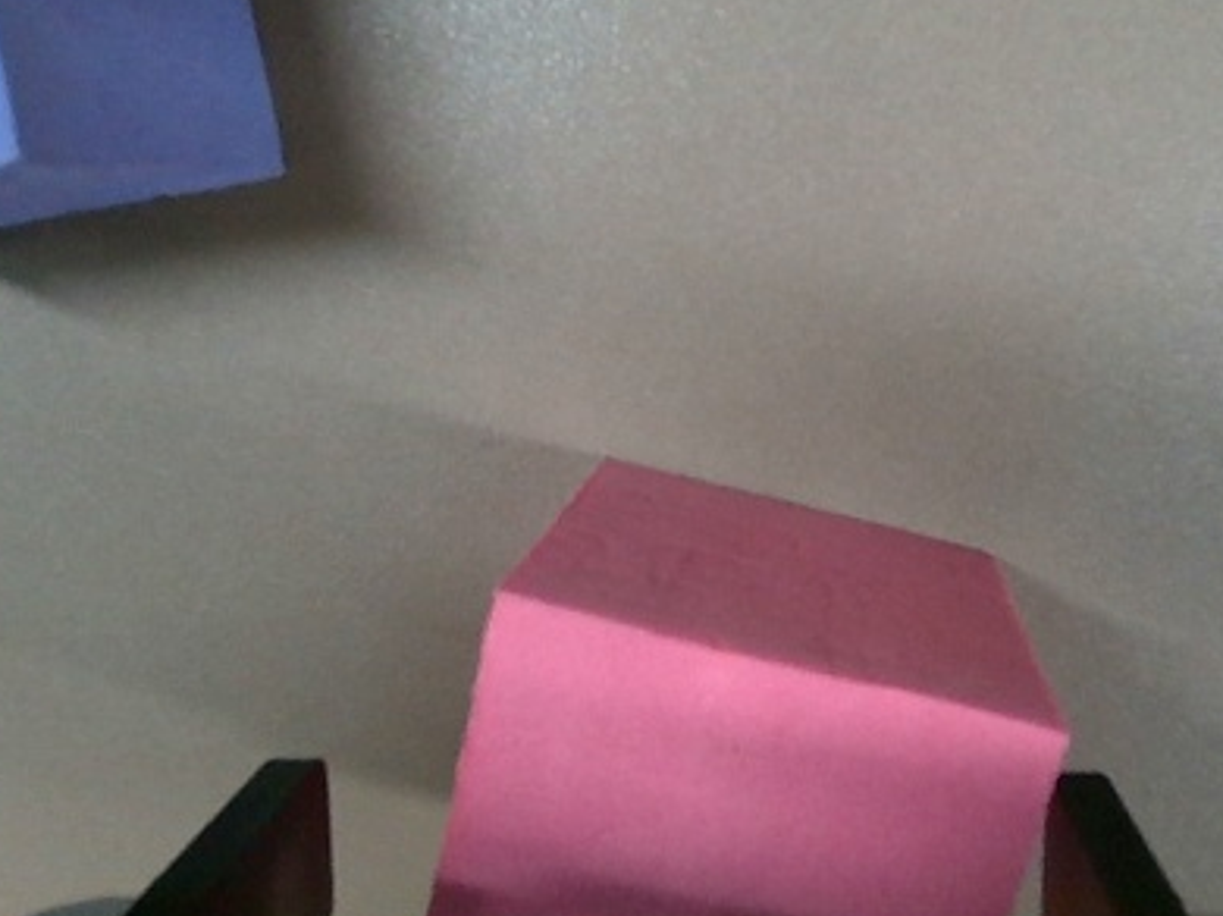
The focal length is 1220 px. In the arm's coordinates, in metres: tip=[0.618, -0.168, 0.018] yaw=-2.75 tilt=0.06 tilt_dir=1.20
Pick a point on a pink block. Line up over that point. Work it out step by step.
Pink block: at (766, 738)
Going straight down, the gripper lands at: (689, 833)
Error right in the picture ≈ 0.014 m
Error up in the picture ≈ 0.030 m
Picture right, in the arm's axes = (cos(yaw), sin(yaw)) = (cos(-2.75), sin(-2.75)) = (-0.924, -0.382)
Picture up, in the arm's axes = (-sin(yaw), cos(yaw)) = (0.382, -0.924)
Move = error right × picture right + error up × picture up = 0.014 × (-0.924, -0.382) + 0.030 × (0.382, -0.924) = (-0.001, -0.033) m
Target = tip + move = (0.618, -0.168) + (-0.001, -0.033) = (0.617, -0.201) m
Distance to move = √((-0.001)² + (-0.033)²) = 0.033 m
Lined up already (within 0.02 m)? 0.033 ≥ 0.02, so no
